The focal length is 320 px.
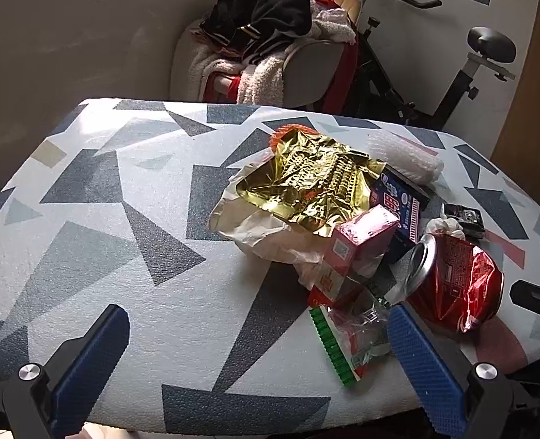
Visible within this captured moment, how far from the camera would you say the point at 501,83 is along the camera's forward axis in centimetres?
95.1

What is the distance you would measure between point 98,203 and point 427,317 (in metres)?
0.366

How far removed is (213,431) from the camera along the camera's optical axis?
181 mm

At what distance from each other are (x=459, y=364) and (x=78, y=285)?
11.09 inches

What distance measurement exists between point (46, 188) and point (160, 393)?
0.303 metres

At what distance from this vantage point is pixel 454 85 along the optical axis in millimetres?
994

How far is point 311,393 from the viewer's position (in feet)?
0.677

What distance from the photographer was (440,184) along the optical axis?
0.483 m

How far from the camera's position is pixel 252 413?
0.626 feet

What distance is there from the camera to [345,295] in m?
0.245

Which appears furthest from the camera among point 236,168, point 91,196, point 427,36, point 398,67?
point 398,67

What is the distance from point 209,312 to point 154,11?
3.966 feet

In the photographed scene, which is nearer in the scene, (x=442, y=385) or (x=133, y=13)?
(x=442, y=385)

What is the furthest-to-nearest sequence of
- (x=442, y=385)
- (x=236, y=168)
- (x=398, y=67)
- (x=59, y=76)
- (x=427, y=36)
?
(x=398, y=67), (x=427, y=36), (x=59, y=76), (x=236, y=168), (x=442, y=385)

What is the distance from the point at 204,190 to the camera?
0.379 metres

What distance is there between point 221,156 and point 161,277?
23.3 centimetres

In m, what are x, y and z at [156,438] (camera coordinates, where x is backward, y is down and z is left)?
(-0.528, 0.468, 0.235)

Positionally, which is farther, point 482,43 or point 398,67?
point 398,67

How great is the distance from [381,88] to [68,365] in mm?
1416

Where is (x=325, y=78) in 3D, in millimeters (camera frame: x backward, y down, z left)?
(-1045, -501, -201)

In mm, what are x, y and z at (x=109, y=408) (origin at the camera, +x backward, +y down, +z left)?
(-173, 133, 110)

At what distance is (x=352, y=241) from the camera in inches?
8.07

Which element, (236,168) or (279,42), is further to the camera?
(279,42)
